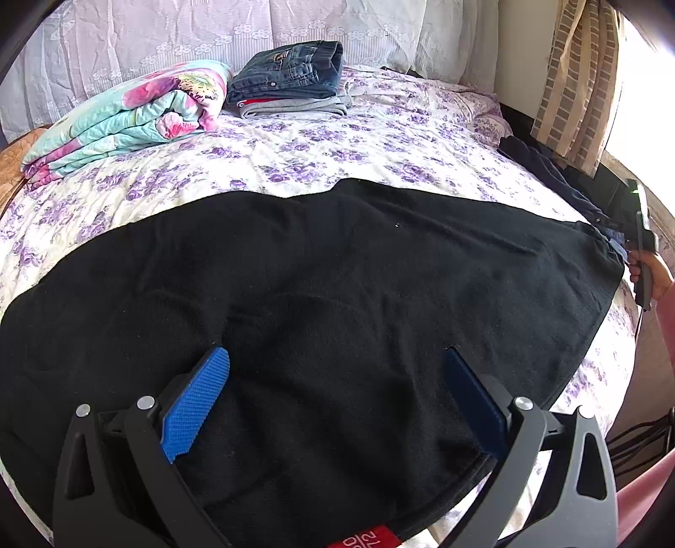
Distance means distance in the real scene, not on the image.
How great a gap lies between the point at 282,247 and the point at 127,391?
0.383ft

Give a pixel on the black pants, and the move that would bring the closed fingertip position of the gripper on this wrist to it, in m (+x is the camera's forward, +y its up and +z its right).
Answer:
[338,287], offset (0.016, 0.029, 0.002)

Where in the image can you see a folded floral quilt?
[127, 114]

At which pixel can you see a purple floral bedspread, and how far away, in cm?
[338, 148], 34.1 cm

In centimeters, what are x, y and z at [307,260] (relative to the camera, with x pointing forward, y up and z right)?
(15.5, 1.0, -1.7)

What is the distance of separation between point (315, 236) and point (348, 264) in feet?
0.098

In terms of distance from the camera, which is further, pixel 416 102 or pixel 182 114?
pixel 416 102

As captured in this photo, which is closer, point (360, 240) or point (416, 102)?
point (360, 240)

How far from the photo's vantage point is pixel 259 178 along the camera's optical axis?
0.797 feet

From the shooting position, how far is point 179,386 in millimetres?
71

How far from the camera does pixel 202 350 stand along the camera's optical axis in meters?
0.100

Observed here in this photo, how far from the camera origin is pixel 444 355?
0.423 feet

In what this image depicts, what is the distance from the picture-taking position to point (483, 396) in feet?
0.234

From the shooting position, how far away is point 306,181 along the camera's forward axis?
0.842 ft

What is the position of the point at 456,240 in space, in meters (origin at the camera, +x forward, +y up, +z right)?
(0.203, 0.031, 0.103)

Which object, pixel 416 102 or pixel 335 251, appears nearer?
pixel 335 251

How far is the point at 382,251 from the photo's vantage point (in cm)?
17.7

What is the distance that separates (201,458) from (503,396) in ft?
0.367

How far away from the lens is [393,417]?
0.102m

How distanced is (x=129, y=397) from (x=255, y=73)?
57.9cm
